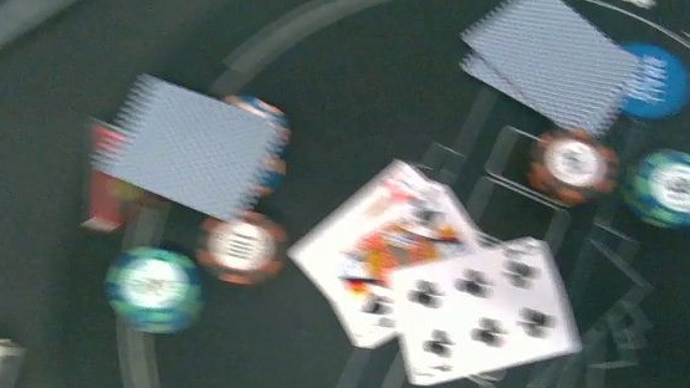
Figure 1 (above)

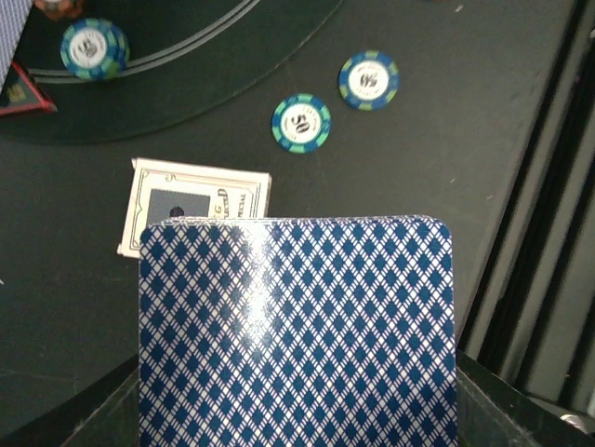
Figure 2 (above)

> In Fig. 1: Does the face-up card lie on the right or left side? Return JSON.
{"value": "right"}
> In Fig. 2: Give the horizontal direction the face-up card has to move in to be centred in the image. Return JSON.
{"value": "right"}
